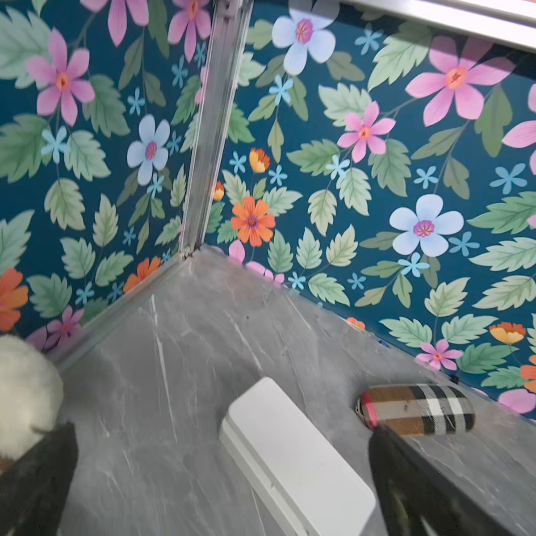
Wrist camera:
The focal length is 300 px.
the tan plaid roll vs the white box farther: the tan plaid roll
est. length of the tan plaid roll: 16 centimetres
